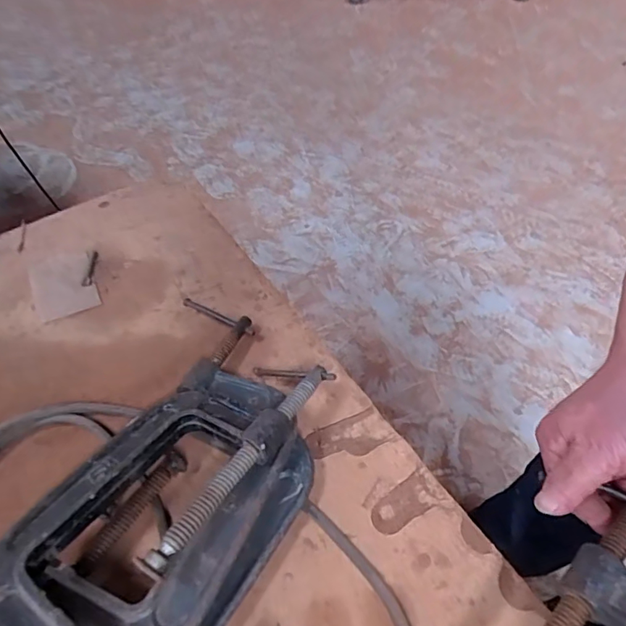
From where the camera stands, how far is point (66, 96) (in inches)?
81.17

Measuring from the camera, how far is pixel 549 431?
1.111 feet

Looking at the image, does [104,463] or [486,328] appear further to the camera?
[486,328]

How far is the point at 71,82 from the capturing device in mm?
2124

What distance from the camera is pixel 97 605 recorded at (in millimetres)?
286

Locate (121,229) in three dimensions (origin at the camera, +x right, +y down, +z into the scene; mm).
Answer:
(-223, -97, 558)

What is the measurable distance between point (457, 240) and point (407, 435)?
744 mm

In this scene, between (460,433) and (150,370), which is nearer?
(150,370)

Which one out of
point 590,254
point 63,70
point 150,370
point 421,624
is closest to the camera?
point 421,624

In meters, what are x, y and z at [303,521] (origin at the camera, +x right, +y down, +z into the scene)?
(-0.007, 0.155, 0.357)

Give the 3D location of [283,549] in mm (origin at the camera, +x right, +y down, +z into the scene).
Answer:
(-21, 171, 347)

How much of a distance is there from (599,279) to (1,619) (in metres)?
1.668

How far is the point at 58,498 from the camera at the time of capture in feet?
1.038

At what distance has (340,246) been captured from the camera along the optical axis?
5.296 feet

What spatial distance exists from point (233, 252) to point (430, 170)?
150.9cm

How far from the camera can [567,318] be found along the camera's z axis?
1417 millimetres

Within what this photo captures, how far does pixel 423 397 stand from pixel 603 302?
0.680 meters

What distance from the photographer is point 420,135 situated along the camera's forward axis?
200.0 centimetres

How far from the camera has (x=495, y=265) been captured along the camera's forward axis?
1545 millimetres

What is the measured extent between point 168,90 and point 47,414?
2.130 metres

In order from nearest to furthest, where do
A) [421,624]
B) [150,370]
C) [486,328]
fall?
[421,624] < [150,370] < [486,328]

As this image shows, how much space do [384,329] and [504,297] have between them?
1.292ft

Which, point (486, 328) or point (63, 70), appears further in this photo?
point (63, 70)
